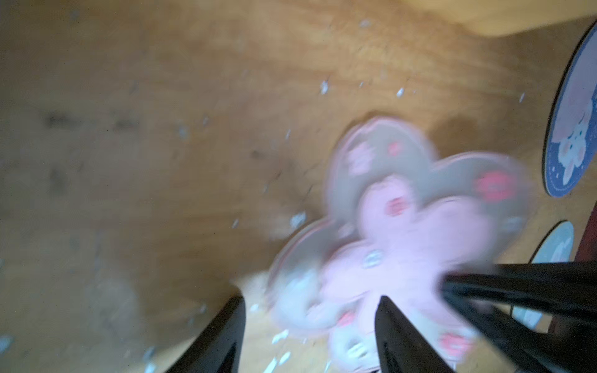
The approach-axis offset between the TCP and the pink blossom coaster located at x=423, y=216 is 5 centimetres.
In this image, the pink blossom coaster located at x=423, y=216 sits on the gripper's right.
